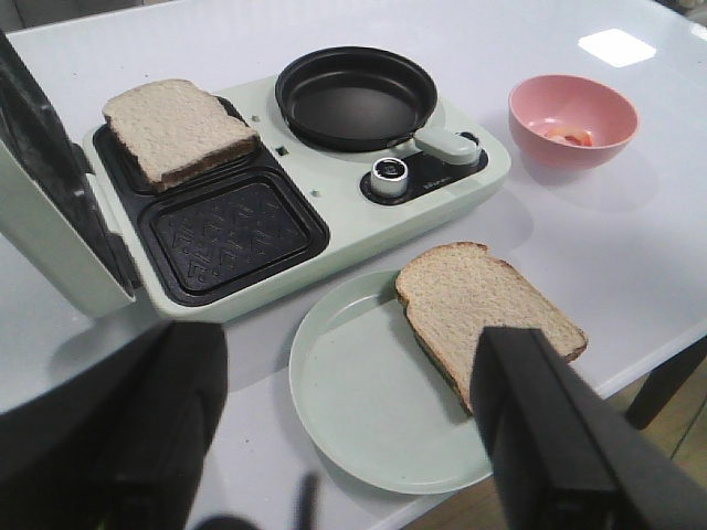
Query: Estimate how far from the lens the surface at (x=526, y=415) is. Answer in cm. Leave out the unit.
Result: 8.3
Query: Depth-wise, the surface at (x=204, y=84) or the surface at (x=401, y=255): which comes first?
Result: surface at (x=401, y=255)
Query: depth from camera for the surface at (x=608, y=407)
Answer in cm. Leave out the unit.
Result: 8.5
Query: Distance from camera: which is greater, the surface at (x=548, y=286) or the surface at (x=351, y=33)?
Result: surface at (x=351, y=33)
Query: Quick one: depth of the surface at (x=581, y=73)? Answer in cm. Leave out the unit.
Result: 73.3
